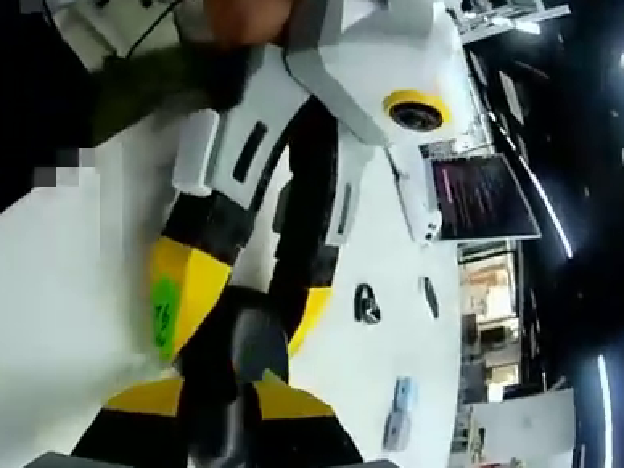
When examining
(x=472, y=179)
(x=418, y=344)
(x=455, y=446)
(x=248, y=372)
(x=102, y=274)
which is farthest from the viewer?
(x=455, y=446)

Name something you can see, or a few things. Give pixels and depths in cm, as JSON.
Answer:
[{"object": "dark case", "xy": [234, 370], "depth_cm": 12.2}]

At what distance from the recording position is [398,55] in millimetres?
102

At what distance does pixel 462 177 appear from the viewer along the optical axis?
78.3 cm

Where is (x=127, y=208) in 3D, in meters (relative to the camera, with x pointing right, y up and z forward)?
(-0.074, 0.010, 0.123)

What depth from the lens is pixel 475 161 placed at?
825mm

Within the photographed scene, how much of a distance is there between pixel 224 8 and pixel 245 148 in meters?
0.073

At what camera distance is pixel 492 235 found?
23.60 inches

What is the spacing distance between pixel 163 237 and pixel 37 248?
0.047 metres

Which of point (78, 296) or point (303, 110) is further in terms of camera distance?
point (303, 110)

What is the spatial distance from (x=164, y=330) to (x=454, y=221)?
0.657m

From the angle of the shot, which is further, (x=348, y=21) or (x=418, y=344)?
(x=418, y=344)

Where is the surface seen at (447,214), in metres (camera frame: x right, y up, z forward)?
(0.295, 0.038, 0.689)

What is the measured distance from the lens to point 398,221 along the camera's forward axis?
52.3cm

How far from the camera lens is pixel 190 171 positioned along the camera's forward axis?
0.110 metres

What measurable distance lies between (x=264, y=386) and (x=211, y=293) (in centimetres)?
4.1

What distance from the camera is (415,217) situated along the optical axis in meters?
0.566

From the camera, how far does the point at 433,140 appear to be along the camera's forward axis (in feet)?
0.473
